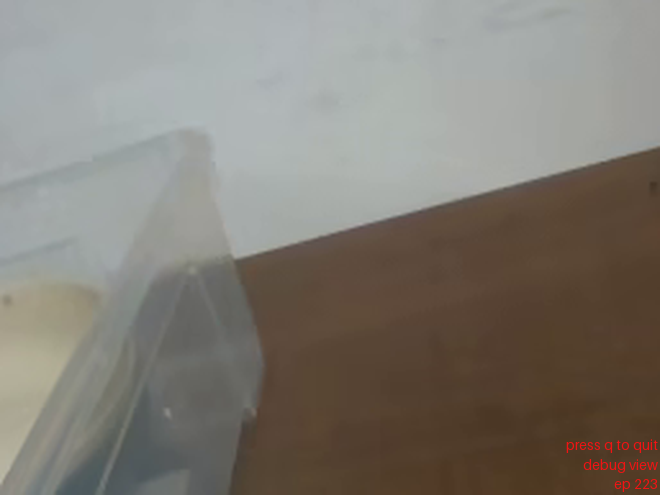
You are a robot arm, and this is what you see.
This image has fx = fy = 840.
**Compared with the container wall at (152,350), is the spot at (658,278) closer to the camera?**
no

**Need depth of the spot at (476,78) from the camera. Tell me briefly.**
About 58.1 cm.

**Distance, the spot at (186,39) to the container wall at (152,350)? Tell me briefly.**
Estimated: 32.3 cm.

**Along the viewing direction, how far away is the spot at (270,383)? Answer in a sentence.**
It's 48.0 cm away.

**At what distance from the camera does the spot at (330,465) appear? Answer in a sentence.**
It's roughly 39.5 cm from the lens.

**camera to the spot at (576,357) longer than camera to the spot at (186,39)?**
no

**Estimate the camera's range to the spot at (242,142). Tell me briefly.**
61.6 cm or so.

